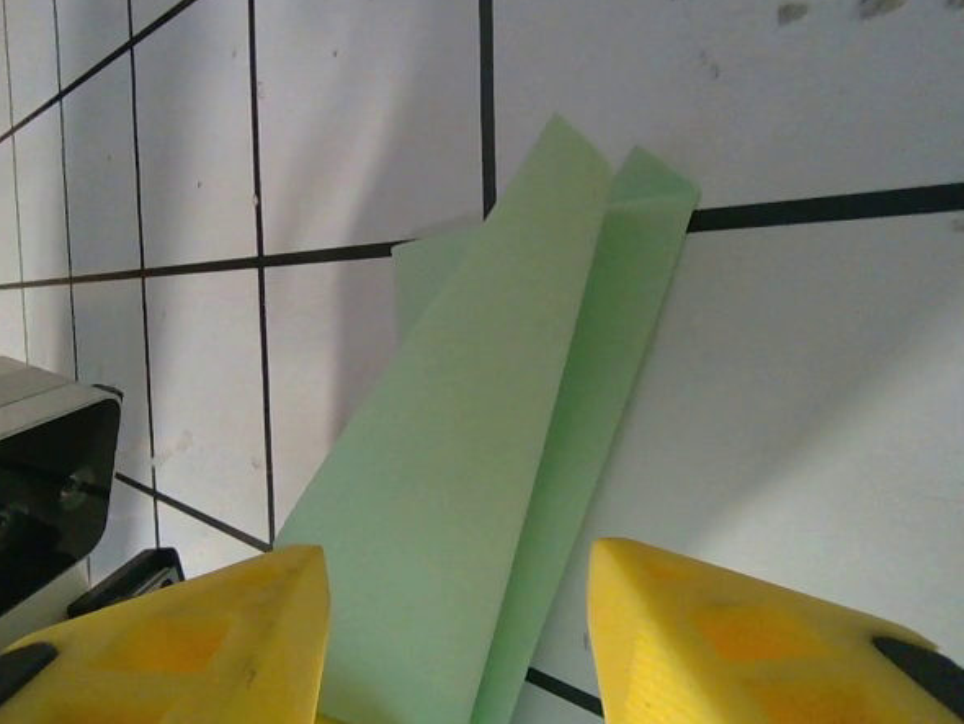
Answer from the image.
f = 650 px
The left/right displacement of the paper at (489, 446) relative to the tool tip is 0.008 meters right.
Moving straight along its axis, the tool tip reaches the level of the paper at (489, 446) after 0.049 meters.
